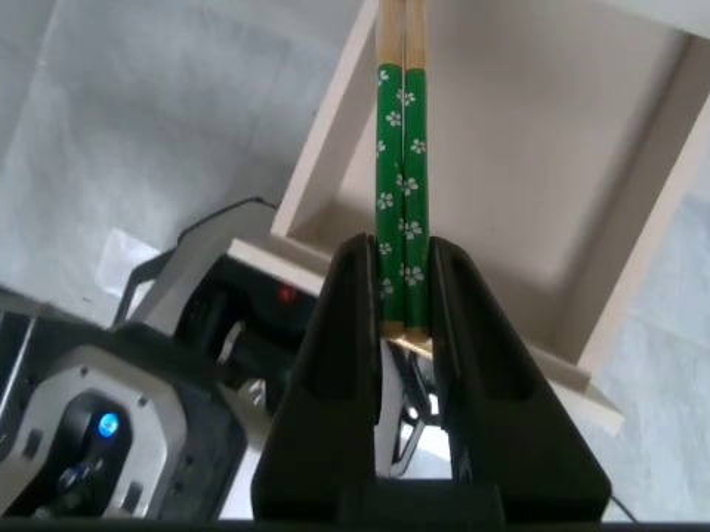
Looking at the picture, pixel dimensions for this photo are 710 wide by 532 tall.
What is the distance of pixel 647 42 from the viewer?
582 millimetres

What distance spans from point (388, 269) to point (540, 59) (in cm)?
58.9

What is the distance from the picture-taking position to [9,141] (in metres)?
1.15

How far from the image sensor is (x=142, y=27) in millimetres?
1103

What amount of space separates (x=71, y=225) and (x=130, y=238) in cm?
15.8

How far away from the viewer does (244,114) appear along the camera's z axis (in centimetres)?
106.9

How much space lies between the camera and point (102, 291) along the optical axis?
45.36 inches

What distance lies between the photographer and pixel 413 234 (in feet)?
0.44

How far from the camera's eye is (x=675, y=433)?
0.93 m

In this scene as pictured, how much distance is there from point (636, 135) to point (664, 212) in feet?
0.56

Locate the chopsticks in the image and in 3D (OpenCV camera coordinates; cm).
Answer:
(401, 176), at (1.4, -2.6, 14.0)

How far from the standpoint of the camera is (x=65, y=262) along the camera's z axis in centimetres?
116.4

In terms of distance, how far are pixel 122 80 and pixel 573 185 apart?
101.5 centimetres

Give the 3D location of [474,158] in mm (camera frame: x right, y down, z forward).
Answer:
(155, -139, 620)

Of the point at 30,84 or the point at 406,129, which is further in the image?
the point at 30,84

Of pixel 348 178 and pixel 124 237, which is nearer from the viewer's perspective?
pixel 348 178

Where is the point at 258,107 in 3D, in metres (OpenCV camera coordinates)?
(-0.212, -0.350, 1.063)

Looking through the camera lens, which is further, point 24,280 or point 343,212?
point 24,280
